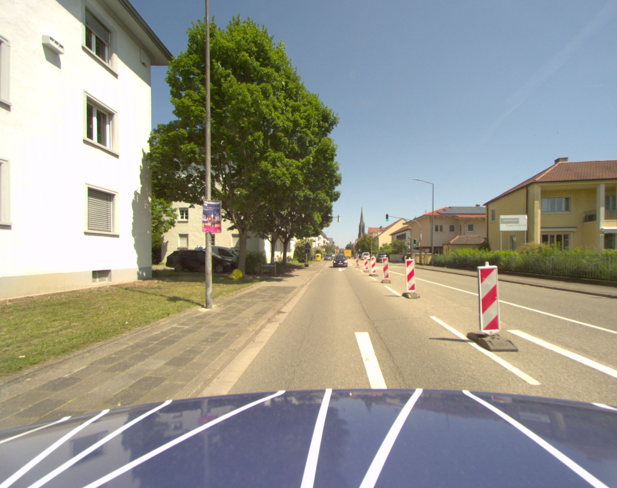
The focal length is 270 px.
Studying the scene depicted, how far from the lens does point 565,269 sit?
11.8m

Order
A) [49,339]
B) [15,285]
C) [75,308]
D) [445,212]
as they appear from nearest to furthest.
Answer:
[49,339], [75,308], [15,285], [445,212]

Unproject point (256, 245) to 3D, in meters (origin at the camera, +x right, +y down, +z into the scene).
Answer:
(-5.69, 0.25, 30.47)

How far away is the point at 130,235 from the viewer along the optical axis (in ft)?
37.5

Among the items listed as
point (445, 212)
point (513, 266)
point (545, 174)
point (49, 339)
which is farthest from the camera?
point (445, 212)

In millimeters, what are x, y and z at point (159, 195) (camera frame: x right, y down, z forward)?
(-7986, -2552, 15319)

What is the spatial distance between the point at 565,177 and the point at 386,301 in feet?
70.5

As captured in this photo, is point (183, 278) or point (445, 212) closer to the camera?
point (183, 278)

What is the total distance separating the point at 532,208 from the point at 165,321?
25.0 m

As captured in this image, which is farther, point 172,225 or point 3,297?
point 172,225

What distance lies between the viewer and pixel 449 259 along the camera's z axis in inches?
962

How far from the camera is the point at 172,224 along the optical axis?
3036cm

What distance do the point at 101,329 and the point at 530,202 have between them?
26.4m

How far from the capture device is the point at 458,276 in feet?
54.6

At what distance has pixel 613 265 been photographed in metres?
9.85

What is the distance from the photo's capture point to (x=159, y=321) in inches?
241

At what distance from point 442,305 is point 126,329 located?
26.1ft

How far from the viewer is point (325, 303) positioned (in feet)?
29.3

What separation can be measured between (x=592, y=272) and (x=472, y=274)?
23.2 ft

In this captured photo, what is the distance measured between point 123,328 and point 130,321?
0.65m

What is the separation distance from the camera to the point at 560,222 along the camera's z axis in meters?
20.1

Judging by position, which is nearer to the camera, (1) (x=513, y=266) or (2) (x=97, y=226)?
(2) (x=97, y=226)

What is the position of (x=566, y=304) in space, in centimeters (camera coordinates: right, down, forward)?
(766, 181, 724)
